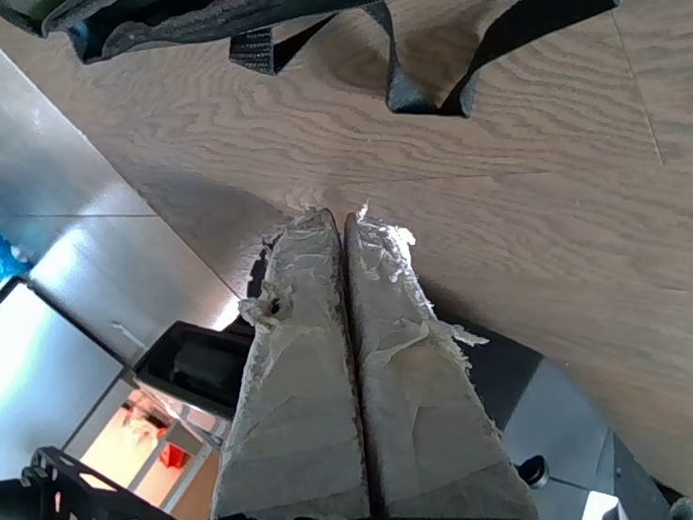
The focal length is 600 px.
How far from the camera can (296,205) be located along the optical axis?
0.687 m

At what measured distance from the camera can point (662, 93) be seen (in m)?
0.361

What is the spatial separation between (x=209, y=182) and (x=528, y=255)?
41.1cm

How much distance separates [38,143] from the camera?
38.53 inches

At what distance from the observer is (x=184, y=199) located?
2.775 ft

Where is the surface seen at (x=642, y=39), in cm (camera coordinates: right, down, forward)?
(16.0, -12.0, 34.2)

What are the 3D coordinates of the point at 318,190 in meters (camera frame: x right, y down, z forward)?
(-0.031, -0.074, 0.638)

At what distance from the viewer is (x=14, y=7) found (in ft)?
0.939

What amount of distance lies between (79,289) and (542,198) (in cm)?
180.0

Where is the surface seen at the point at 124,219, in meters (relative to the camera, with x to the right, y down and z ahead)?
(-0.406, -0.074, 1.061)

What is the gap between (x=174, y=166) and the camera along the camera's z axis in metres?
0.773

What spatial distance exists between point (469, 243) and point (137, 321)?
1.466m

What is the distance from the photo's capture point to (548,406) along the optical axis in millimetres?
627

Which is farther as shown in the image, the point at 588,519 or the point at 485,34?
the point at 588,519

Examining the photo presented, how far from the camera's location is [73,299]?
2171 mm

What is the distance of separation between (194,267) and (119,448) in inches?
82.97

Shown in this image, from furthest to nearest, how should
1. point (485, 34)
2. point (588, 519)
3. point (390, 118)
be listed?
1. point (588, 519)
2. point (390, 118)
3. point (485, 34)

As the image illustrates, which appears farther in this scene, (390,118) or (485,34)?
(390,118)

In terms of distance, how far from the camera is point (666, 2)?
1.053ft

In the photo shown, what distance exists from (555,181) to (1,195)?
56.16 inches

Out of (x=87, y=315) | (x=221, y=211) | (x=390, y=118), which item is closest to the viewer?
(x=390, y=118)

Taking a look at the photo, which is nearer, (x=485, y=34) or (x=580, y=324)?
(x=485, y=34)

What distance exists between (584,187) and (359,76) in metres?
0.186
